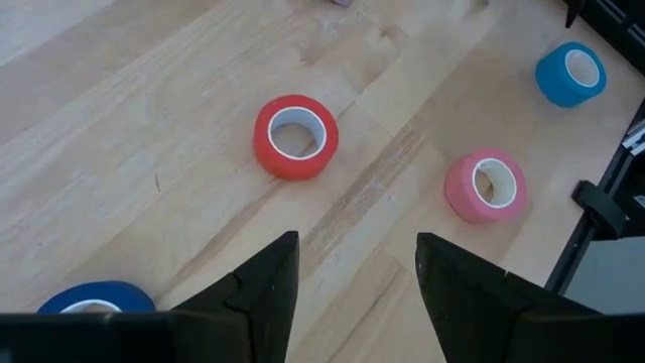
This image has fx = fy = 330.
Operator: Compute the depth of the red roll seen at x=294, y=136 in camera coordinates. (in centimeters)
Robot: 26.1 cm.
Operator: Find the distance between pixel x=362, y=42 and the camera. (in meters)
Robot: 0.300 m.
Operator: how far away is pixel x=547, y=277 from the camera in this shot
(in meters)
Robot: 0.285 m.
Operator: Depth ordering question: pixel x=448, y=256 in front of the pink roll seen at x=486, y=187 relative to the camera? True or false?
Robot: True.
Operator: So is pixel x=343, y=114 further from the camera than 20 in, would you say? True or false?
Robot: False.
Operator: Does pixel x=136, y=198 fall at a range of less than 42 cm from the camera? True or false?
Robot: True.
